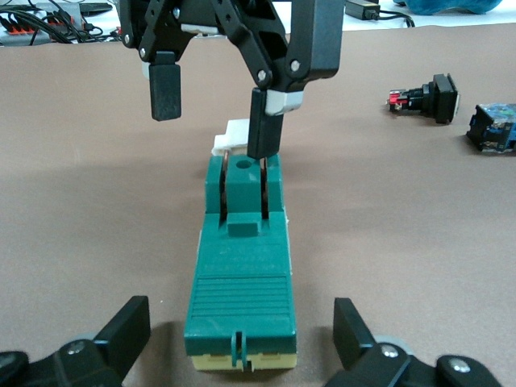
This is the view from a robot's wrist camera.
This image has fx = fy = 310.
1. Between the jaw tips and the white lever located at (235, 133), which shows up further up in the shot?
the white lever located at (235, 133)
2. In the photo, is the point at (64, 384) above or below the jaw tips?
below
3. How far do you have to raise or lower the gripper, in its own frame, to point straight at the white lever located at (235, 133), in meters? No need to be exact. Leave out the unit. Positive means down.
-0.10
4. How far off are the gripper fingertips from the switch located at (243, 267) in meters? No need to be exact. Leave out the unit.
0.04
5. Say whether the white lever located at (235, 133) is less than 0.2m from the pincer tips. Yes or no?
yes
